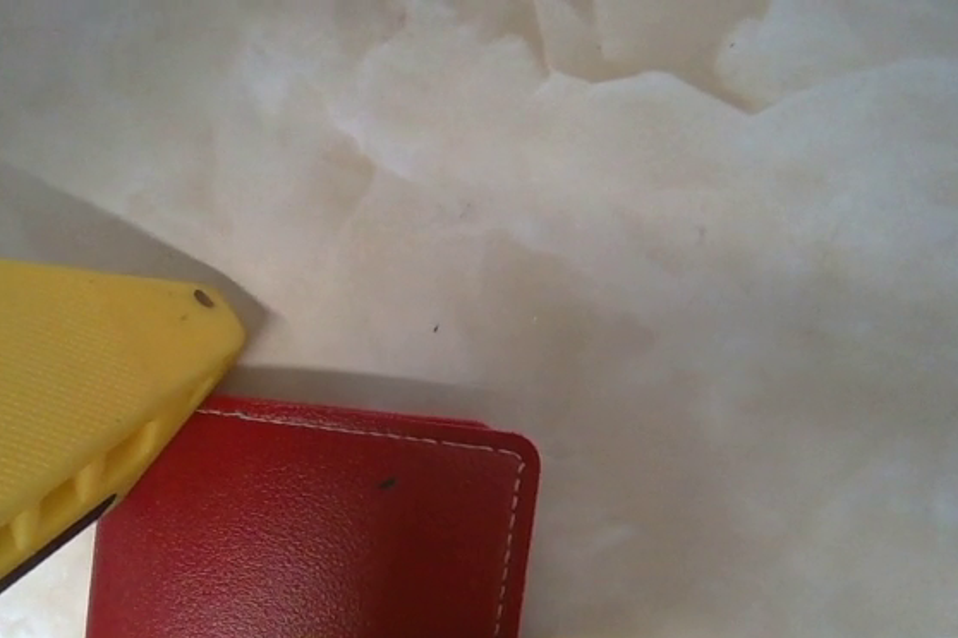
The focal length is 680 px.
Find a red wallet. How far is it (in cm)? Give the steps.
Pixel: (369, 532)
Edges: (92, 593), (518, 630)
Size in the image = sqrt((518 - 92)**2 + (630 - 593)**2) = 428 px
True size ~ 7.9 cm
Distance = focal length * true size / size in the image = 680 * 7.9 / 428 = 12.6 cm
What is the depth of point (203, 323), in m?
0.118
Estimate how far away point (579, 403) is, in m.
0.119
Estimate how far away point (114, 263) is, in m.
0.130
